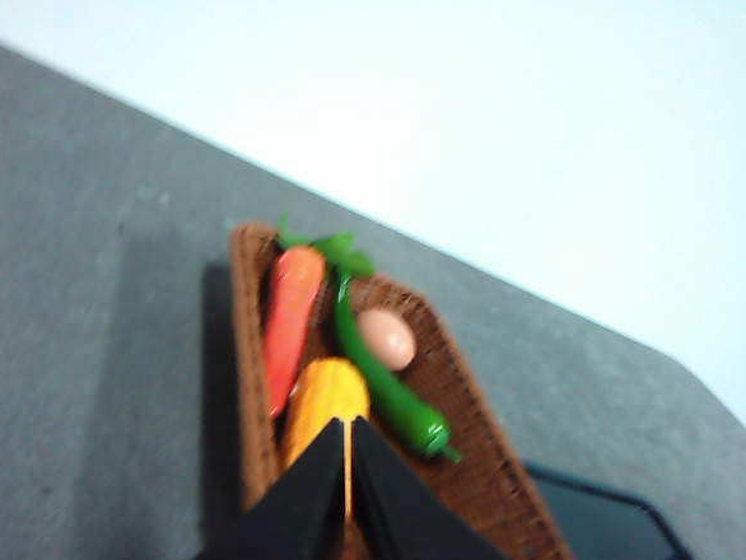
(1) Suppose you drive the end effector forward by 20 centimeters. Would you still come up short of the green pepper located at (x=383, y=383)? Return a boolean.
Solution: true
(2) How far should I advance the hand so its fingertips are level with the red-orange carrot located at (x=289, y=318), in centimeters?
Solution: 26.2 centimeters
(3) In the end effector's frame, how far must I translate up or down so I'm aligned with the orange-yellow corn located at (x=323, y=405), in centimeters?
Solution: down by 10.3 centimeters
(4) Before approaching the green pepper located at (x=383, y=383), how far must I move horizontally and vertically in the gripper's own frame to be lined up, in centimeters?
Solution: right by 2.5 centimeters, then down by 13.9 centimeters
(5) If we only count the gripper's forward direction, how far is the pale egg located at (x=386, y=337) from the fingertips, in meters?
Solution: 0.318 meters
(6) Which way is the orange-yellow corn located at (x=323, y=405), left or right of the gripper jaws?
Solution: left
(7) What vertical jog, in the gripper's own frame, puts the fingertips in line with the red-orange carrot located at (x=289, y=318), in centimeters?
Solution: down by 8.5 centimeters
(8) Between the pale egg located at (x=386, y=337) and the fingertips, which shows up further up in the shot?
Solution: the pale egg located at (x=386, y=337)
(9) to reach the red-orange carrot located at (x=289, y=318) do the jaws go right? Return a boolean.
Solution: false
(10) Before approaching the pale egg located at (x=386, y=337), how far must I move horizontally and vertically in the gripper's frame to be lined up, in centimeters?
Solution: right by 3.0 centimeters, then down by 12.5 centimeters
